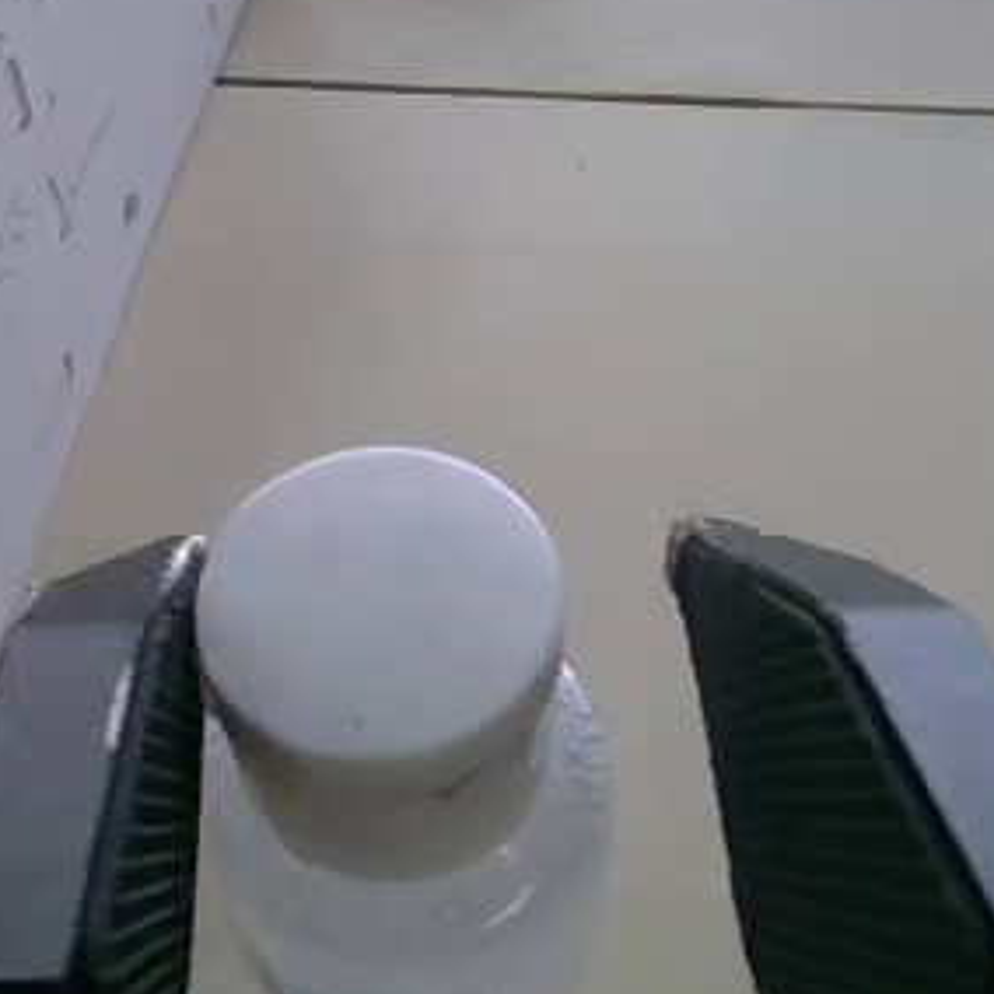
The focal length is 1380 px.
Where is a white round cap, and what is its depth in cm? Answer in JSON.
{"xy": [376, 610], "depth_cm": 8.5}
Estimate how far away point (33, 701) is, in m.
0.074
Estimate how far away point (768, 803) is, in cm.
8.2
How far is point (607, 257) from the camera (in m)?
0.227
